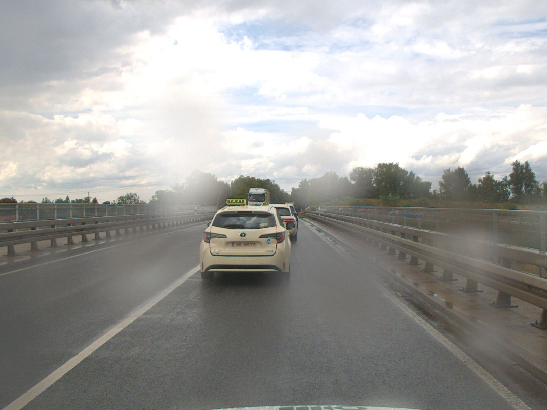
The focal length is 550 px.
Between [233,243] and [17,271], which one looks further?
[17,271]

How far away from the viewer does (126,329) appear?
6.74 m

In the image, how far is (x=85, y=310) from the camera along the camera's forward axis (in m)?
7.95

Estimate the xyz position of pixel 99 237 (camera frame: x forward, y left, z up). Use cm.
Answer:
(2135, 665, -119)

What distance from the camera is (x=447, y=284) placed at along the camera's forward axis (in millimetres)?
9846

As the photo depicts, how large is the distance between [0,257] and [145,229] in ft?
45.5

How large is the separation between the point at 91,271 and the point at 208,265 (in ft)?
12.0

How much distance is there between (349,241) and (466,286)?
478 inches

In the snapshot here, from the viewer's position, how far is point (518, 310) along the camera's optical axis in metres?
7.19

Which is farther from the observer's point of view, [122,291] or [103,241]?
[103,241]

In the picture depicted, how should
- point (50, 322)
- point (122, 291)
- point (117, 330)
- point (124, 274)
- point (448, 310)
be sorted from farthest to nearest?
point (124, 274) → point (122, 291) → point (448, 310) → point (50, 322) → point (117, 330)

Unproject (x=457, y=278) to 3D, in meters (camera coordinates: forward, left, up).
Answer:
(10.15, -3.42, -1.31)

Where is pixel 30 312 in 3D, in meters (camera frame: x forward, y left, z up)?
(7.68, 3.32, -1.40)

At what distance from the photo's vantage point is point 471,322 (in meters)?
6.80

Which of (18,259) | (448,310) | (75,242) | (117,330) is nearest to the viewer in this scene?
(117,330)

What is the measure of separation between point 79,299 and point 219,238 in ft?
8.32

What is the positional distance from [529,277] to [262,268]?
15.9ft

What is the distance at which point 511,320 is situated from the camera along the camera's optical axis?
6683 millimetres

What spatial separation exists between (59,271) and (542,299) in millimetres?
9871

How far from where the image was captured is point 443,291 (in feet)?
29.4

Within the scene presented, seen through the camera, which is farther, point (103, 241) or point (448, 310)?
point (103, 241)

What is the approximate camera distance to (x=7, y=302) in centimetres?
852

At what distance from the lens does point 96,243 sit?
64.0 feet
